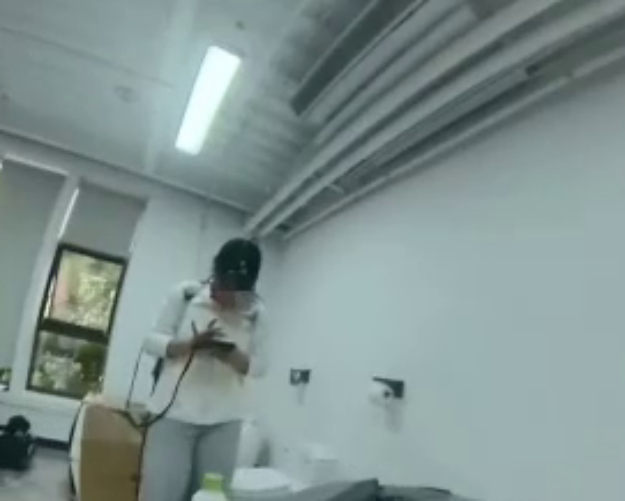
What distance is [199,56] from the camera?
2282 millimetres

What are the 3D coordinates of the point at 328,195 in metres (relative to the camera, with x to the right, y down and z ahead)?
(0.133, -0.481, 3.066)

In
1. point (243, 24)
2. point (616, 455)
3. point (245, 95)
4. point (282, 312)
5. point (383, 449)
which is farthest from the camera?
point (282, 312)

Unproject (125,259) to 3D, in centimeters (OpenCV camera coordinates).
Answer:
(-187.3, 4.9, 343.4)

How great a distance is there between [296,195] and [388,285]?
140.7cm

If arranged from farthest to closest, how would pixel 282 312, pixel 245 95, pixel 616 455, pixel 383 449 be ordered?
pixel 282 312, pixel 245 95, pixel 383 449, pixel 616 455

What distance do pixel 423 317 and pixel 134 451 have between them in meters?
1.954

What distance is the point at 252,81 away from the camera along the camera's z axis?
2.471 meters

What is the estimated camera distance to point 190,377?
47.05 inches

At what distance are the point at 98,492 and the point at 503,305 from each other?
253.9 cm

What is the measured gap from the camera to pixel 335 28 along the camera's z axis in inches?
75.81

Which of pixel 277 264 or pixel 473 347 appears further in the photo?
pixel 277 264

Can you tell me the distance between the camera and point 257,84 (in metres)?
2.486

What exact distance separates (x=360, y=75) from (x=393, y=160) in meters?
0.640

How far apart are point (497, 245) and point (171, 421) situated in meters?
1.494

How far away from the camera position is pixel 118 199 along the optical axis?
355.9 centimetres

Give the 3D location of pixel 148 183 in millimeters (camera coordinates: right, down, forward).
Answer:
(-1701, -718, 3630)

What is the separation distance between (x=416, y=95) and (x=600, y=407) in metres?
1.625

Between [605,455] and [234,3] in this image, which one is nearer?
[605,455]

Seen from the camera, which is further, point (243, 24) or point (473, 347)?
point (243, 24)

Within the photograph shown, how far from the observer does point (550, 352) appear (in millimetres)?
1052

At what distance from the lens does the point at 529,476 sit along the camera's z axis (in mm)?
943

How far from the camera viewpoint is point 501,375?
1.200 m
